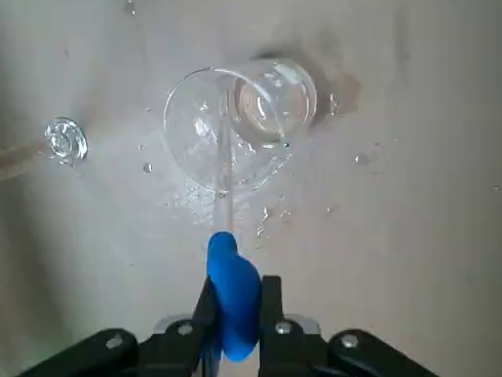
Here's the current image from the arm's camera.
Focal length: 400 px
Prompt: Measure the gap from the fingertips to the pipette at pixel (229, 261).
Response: The pipette at pixel (229, 261) is 2.5 cm away.

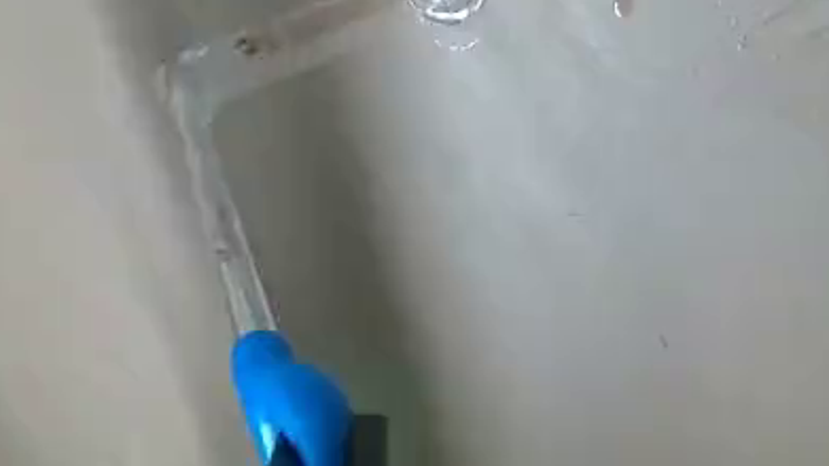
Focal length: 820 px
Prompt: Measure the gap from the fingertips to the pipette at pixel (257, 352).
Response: The pipette at pixel (257, 352) is 2.6 cm away.

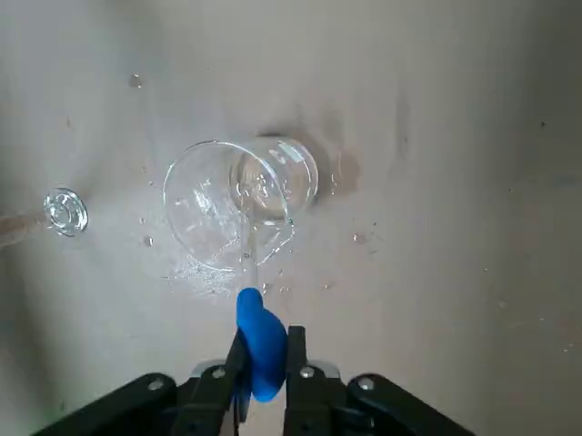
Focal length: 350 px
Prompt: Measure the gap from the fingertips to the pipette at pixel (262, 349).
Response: The pipette at pixel (262, 349) is 2.6 cm away.

